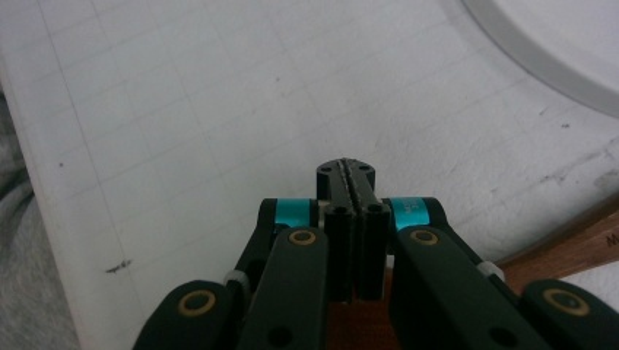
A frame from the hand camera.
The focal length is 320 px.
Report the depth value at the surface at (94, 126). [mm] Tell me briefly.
The estimated depth of the surface at (94, 126) from the camera is 136 mm.

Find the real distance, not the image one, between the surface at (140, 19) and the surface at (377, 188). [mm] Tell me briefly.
From the surface at (140, 19) to the surface at (377, 188) it is 132 mm.

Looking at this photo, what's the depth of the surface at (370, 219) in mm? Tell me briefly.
The distance from the camera to the surface at (370, 219) is 75 mm.

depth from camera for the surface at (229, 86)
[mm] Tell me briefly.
In camera coordinates, the surface at (229, 86) has a depth of 136 mm.

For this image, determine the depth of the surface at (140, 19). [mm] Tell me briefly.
The surface at (140, 19) is at a depth of 146 mm.

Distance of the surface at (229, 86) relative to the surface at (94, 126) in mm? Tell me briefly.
Taking depth into account, the surface at (94, 126) and the surface at (229, 86) are 61 mm apart.

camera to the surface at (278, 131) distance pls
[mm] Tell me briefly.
From where the picture was taken, the surface at (278, 131) is about 130 mm away.

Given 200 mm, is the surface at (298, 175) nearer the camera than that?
Yes.

